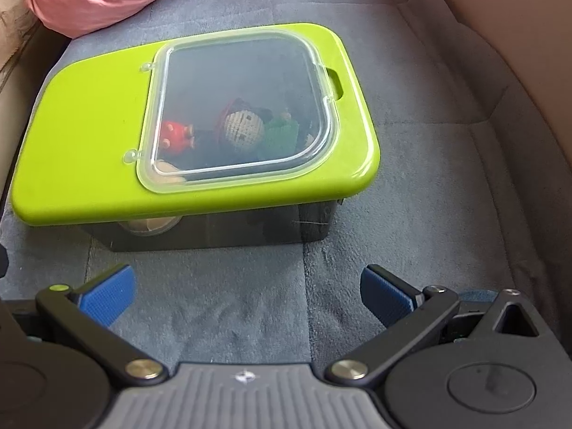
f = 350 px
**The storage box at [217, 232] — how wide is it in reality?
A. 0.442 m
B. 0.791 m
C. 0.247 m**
C.

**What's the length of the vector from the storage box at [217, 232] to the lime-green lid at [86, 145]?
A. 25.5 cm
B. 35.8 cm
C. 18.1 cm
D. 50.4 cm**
C.

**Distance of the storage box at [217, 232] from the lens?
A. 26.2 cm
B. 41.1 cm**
B.

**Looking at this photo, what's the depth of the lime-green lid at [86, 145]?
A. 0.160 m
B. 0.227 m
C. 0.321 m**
C.

